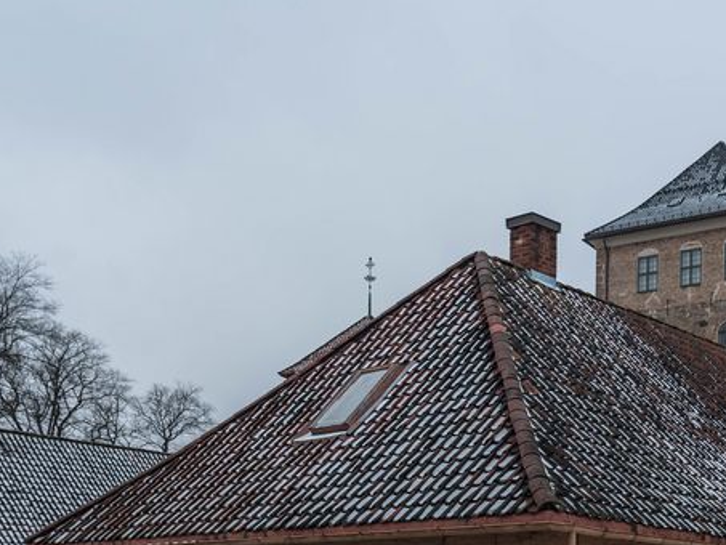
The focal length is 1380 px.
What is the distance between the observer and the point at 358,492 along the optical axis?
13.4 metres

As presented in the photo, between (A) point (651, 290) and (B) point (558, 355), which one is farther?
(A) point (651, 290)

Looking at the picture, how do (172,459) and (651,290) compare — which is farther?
(651,290)

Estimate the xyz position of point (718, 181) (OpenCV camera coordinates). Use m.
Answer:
(14.43, -3.68, 55.51)

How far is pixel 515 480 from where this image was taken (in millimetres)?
12085

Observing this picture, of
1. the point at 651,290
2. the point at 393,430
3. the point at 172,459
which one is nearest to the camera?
the point at 393,430

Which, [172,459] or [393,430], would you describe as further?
[172,459]

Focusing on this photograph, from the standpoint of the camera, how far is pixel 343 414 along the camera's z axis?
15.4 meters

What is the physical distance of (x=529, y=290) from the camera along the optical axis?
17847 mm

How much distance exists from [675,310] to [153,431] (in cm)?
2124

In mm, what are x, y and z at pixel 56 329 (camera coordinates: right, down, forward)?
(-9455, 1786, 43277)

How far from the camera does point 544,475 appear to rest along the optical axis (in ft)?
39.1

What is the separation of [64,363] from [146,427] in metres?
8.57

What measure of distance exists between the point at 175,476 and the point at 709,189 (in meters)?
42.5

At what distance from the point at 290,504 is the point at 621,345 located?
6265mm

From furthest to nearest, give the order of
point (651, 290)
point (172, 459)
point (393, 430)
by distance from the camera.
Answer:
1. point (651, 290)
2. point (172, 459)
3. point (393, 430)

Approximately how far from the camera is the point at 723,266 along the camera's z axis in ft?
176

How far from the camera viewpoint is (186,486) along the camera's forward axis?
1586 cm

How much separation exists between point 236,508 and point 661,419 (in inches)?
208

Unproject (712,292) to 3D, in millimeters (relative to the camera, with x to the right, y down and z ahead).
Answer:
(13794, 778, 53821)

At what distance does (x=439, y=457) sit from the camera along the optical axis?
13229 mm

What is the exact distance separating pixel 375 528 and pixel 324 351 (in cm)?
618

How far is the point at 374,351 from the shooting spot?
1666cm
